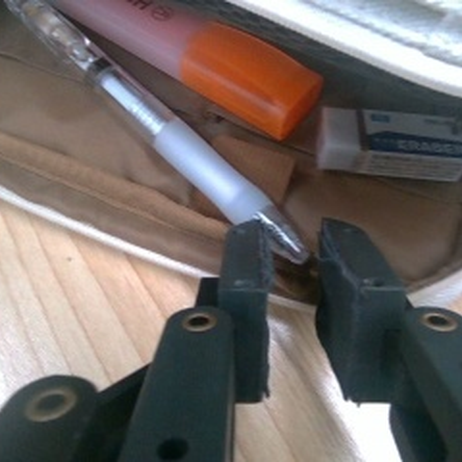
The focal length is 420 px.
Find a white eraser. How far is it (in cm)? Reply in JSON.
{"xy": [384, 143], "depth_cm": 12.4}
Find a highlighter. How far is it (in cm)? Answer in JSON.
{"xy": [226, 64], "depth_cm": 13.0}
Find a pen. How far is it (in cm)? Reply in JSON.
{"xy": [239, 199], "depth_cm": 10.3}
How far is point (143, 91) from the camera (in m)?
0.126
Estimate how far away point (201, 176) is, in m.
0.116
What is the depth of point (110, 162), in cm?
13.3
